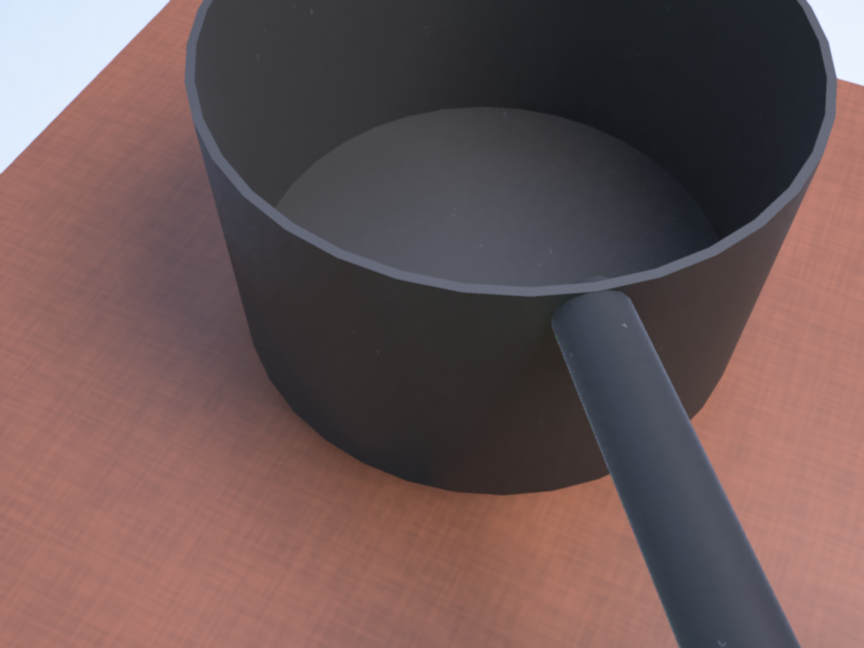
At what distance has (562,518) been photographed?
36.3cm

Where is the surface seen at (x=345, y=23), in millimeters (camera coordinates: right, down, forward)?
(-34, -118, 419)

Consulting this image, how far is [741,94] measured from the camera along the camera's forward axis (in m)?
0.392

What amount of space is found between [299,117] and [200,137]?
12.6 centimetres

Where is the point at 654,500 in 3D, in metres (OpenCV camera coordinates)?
(0.048, 0.038, 0.229)

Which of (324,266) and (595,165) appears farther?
(595,165)

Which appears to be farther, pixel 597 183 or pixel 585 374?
pixel 597 183

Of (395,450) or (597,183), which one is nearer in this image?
(395,450)

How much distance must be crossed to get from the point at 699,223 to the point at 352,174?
145 millimetres

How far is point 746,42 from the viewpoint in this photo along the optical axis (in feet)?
1.247

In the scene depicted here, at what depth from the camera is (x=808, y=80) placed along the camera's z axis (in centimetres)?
34.1

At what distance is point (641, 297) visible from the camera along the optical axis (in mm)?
282

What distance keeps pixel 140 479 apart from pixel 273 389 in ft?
0.187

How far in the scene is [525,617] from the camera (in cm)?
34.2

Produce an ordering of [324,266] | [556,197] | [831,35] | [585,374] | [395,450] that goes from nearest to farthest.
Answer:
1. [585,374]
2. [324,266]
3. [395,450]
4. [556,197]
5. [831,35]

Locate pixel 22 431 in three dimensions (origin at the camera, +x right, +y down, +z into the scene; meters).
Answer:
(-0.146, 0.038, 0.382)

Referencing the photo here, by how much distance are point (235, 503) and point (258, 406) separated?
3.9 cm

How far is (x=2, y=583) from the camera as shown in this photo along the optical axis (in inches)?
13.69

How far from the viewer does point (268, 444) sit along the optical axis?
1.243 feet

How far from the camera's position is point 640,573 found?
351mm

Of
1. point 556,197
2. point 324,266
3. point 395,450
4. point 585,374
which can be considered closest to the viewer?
point 585,374

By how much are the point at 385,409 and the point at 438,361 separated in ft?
0.131

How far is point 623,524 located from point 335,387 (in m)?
0.108
